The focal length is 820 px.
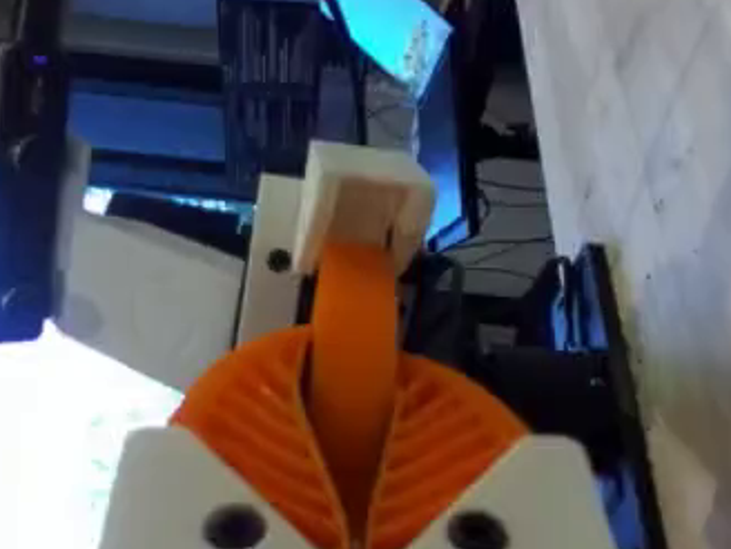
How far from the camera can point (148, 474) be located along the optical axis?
0.401 feet

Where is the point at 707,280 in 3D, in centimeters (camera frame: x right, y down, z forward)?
(14.8, 0.3, 36.1)

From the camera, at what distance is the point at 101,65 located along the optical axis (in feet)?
10.86

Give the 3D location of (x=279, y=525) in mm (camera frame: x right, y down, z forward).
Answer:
(-12, 36, 114)

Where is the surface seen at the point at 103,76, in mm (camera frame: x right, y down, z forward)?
(-1076, -810, 3335)

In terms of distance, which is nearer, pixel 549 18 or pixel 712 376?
pixel 712 376

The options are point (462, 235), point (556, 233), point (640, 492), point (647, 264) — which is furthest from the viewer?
point (462, 235)

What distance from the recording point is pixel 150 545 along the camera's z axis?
0.358ft

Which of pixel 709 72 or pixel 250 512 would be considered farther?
pixel 709 72

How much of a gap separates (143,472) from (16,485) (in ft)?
8.03

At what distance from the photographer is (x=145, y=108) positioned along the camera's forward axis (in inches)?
130.78

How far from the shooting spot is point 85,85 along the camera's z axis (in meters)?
3.34

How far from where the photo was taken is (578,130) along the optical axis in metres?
0.56

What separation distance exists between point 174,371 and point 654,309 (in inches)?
9.45

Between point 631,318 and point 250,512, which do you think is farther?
point 631,318

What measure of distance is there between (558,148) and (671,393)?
26.3 cm

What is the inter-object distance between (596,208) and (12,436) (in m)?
2.28

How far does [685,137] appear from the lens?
40.0 centimetres

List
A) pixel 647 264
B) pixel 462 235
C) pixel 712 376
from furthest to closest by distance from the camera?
pixel 462 235
pixel 647 264
pixel 712 376

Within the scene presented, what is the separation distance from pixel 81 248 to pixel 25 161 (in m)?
0.04

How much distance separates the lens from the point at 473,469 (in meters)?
0.13

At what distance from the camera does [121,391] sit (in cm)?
251.8

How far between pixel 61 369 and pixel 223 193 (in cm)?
94.6
